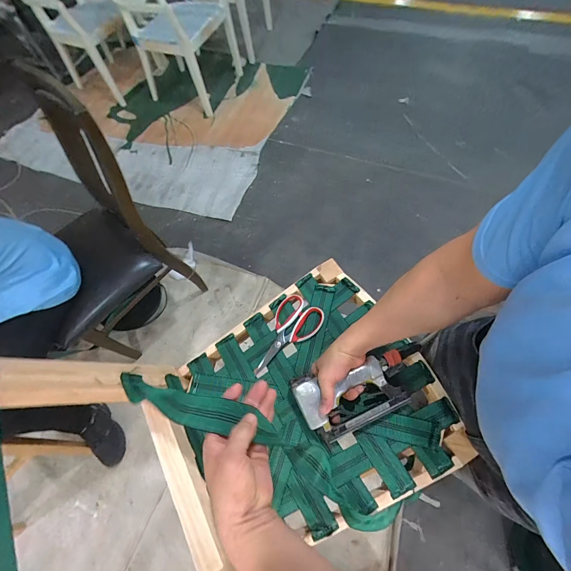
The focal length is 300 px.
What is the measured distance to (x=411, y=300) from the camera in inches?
17.04

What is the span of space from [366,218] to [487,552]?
1463 millimetres

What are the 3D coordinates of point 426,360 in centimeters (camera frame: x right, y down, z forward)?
(27.7, 14.7, 59.8)

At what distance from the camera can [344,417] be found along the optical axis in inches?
22.83

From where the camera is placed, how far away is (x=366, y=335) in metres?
0.50

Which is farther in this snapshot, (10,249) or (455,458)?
(10,249)

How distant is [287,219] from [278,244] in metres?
0.15

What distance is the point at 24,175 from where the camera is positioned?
1836mm

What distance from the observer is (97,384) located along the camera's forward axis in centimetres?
43.6

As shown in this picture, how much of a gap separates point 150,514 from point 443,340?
4.063 ft

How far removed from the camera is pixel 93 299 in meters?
1.12

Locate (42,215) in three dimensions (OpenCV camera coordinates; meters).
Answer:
(-1.297, -0.375, 1.619)

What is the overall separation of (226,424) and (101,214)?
1.09 m

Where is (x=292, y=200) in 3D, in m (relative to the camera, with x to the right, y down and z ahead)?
(0.042, -0.496, 1.776)

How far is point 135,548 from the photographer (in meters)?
1.09

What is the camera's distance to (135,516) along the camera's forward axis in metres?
1.14

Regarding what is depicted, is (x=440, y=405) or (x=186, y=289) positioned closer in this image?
(x=440, y=405)

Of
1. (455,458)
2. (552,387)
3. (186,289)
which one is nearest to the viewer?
(552,387)

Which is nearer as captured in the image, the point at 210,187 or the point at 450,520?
the point at 450,520

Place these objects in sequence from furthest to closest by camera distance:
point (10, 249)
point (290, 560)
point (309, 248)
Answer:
point (309, 248) → point (10, 249) → point (290, 560)

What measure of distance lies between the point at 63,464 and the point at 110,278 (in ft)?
2.67

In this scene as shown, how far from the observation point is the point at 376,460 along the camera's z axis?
54.1 centimetres

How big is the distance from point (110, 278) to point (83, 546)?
0.98 meters
